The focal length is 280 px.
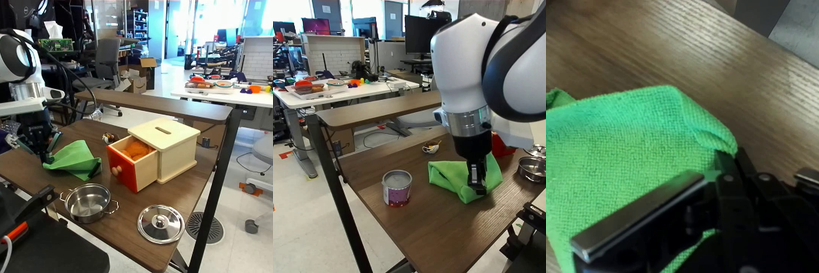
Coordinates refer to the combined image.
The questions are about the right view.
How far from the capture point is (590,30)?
21.5 cm

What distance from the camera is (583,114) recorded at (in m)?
0.181

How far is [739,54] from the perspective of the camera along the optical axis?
0.198 metres

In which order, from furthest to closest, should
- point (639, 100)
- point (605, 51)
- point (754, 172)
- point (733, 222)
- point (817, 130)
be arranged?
1. point (605, 51)
2. point (817, 130)
3. point (639, 100)
4. point (754, 172)
5. point (733, 222)

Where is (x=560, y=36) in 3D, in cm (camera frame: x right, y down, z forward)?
(-9.5, -7.8, 21.9)

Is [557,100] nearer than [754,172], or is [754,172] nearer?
[754,172]

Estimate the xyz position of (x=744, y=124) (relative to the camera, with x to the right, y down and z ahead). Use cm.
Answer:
(4.4, -0.9, 19.9)

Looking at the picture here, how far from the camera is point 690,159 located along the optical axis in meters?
0.176

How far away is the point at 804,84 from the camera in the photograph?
0.627 feet

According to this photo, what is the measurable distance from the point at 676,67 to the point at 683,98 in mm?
49

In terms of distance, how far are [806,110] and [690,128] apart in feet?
0.274

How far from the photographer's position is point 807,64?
0.627 feet

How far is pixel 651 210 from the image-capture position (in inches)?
3.94

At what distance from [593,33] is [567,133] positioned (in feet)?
0.264

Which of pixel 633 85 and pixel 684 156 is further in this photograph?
pixel 633 85

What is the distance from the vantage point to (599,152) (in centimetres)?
18.9

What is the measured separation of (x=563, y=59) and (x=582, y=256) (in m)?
0.178

